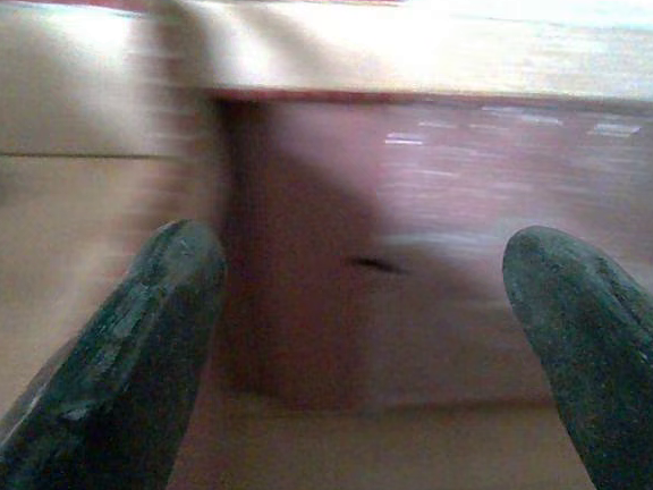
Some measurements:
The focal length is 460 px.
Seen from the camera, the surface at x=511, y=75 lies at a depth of 34.0 centimetres.
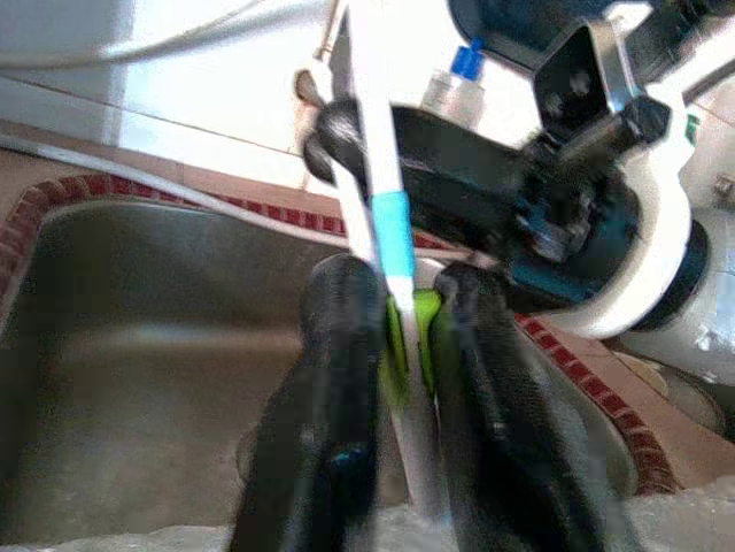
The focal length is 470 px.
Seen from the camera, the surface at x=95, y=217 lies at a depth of 35.6 centimetres.
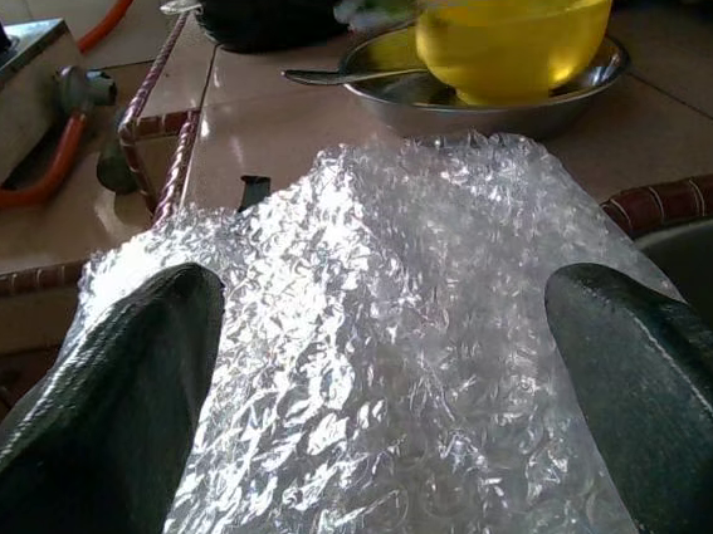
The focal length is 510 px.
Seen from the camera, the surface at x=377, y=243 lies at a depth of 15.7 centimetres.
